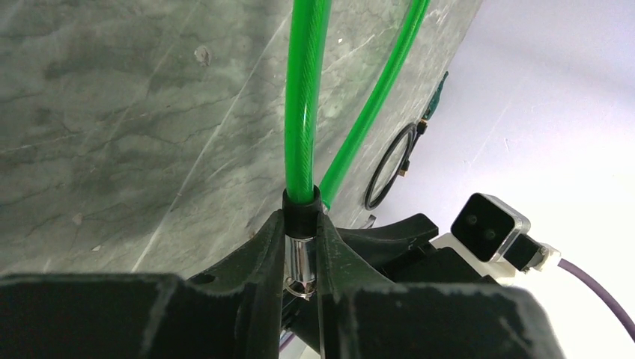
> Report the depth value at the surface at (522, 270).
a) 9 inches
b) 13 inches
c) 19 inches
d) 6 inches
a
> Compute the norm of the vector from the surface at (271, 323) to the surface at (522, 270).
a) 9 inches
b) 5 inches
a
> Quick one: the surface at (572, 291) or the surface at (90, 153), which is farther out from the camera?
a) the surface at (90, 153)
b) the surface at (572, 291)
b
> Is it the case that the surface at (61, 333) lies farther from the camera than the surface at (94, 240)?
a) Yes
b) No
b
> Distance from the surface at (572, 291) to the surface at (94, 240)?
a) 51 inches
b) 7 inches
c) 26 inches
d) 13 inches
c
